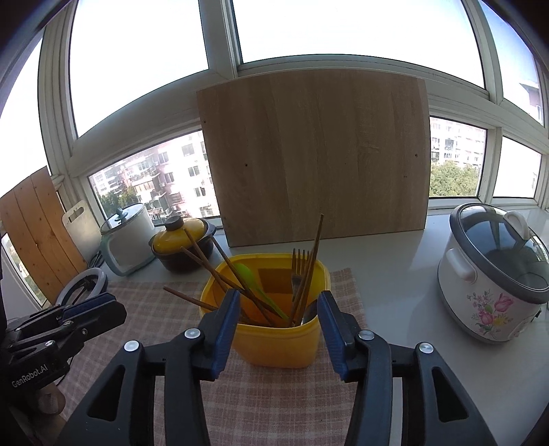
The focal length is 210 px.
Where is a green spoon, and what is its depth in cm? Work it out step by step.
Location: (244, 271)
Opposite edges: (236, 262), (279, 315)
Apparent size = √((279 - 236)² + (315 - 262)²) = 68 px
Real size ≈ 9.6 cm
Distance from the camera = focal length · real size / apparent size = 210 · 9.6 / 68 = 29.6 cm
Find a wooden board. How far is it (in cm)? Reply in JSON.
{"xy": [300, 144], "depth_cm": 42.6}
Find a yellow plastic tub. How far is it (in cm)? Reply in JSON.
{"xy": [292, 347], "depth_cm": 20.9}
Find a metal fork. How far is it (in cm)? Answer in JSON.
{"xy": [298, 262], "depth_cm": 27.1}
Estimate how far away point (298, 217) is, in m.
0.508
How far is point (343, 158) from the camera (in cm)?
43.2
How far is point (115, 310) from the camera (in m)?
0.113
